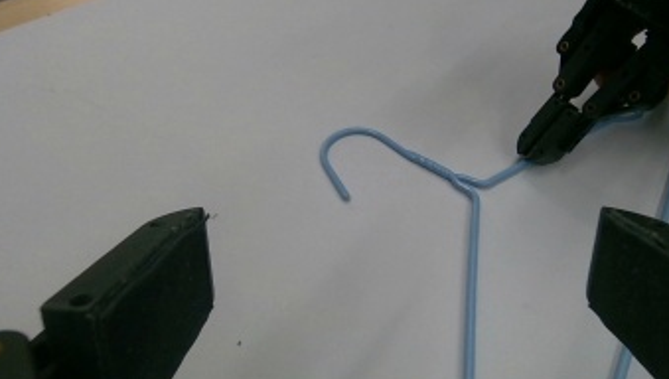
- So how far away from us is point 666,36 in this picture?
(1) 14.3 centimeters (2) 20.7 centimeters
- (2) 20.7 centimeters
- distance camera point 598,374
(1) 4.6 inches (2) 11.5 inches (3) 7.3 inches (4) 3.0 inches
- (3) 7.3 inches
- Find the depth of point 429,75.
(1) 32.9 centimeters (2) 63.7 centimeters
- (1) 32.9 centimeters
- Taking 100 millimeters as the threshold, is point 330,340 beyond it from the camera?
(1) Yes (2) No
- (1) Yes
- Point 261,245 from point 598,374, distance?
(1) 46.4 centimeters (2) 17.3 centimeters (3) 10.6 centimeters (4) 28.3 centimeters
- (2) 17.3 centimeters
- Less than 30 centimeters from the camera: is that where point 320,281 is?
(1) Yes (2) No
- (1) Yes
